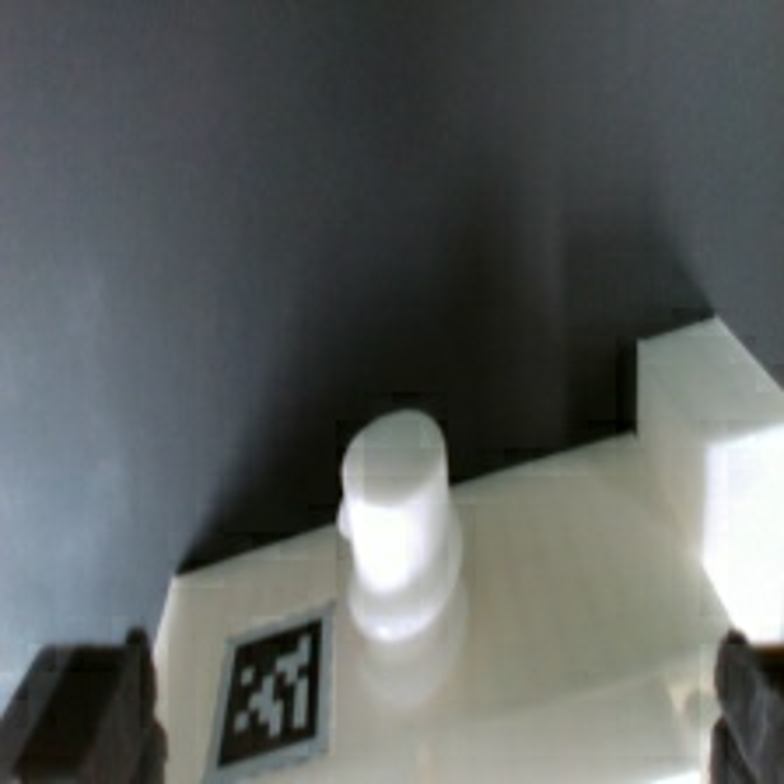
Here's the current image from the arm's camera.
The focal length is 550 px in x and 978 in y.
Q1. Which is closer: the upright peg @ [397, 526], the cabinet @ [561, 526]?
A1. Should be the upright peg.

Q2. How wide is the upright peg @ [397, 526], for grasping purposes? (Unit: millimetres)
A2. I'd put it at 21 mm.

